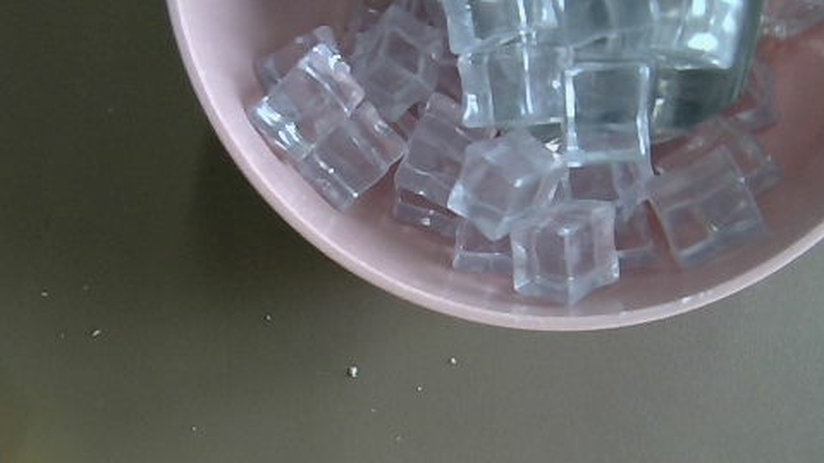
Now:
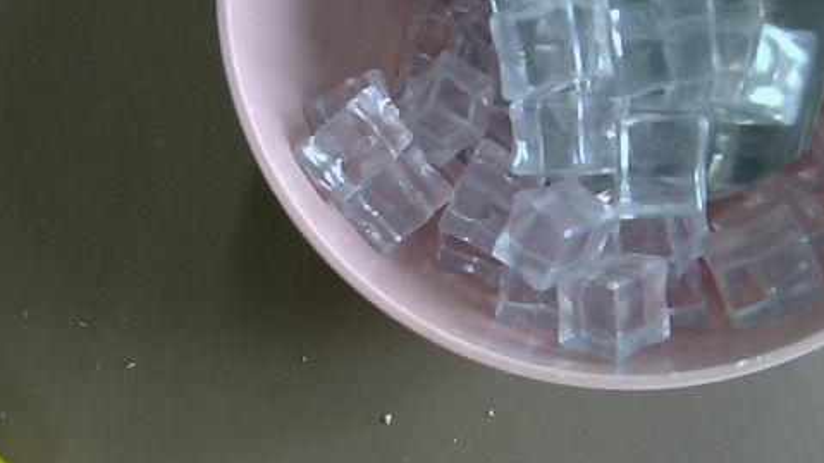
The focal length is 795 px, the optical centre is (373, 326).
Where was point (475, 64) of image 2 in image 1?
[423, 18]
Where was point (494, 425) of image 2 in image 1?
[456, 372]
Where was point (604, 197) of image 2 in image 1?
[552, 145]
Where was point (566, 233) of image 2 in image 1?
[517, 182]
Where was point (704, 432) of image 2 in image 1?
[656, 368]
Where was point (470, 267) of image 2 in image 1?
[426, 220]
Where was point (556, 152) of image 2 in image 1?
[504, 103]
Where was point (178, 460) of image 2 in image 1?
[149, 423]
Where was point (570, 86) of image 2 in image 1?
[515, 38]
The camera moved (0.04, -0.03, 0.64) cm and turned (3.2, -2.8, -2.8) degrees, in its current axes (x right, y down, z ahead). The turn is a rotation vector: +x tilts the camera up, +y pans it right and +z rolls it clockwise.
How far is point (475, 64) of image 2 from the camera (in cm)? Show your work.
In image 1: (423, 18)
Lens distortion: small
Without the rotation = (423, 18) rotated by (-3.2, 2.8, 2.8) degrees = (475, 70)
Parallax in y = 70 - 64 = 6 px, too small to triangulate
Estimated depth ~ 23.6 cm
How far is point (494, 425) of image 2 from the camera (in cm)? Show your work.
In image 1: (456, 372)
Lens distortion: small
Without the rotation = (456, 372) rotated by (-3.2, 2.8, 2.8) degrees = (493, 422)
Parallax in y = 422 - 425 = -3 px, too small to triangulate
Estimated depth ~ 29.0 cm
